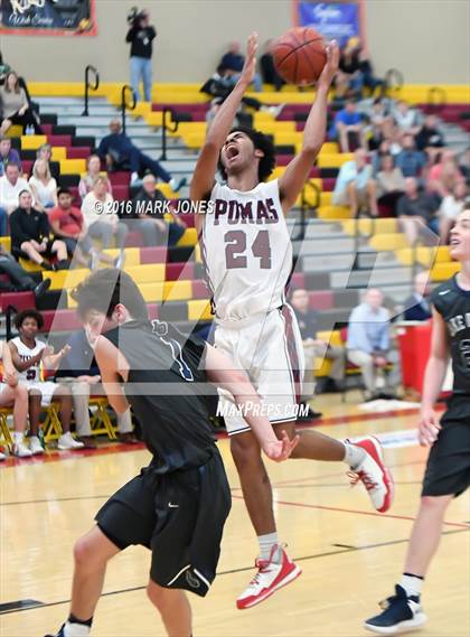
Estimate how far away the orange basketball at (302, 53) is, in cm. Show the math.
Endpoints: (299, 27), (299, 85)
Physical size ≈ 29.8 cm
Size in pixels = 85 − 27 = 58 px
Focal length ≈ 1210 px
Distance from the camera = focal length × physical size ÷ size in pixels = 1210 × 29.8 ÷ 58 = 621.7 cm
